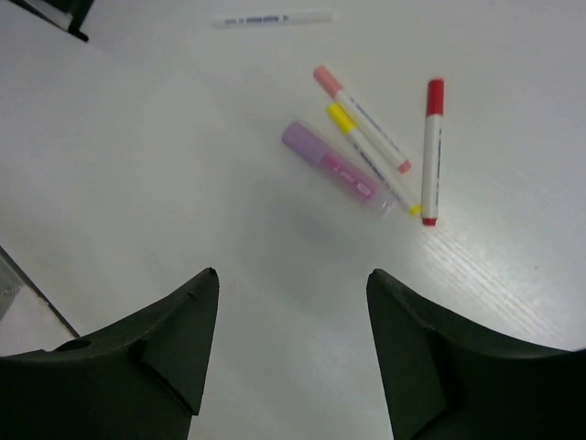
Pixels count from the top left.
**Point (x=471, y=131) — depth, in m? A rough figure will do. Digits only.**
0.30

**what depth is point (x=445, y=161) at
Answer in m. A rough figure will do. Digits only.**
0.30

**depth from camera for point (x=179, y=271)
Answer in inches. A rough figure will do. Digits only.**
15

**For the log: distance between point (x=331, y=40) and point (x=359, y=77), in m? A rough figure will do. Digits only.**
0.04

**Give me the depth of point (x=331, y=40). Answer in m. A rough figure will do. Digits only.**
0.33

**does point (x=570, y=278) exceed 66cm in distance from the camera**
No.

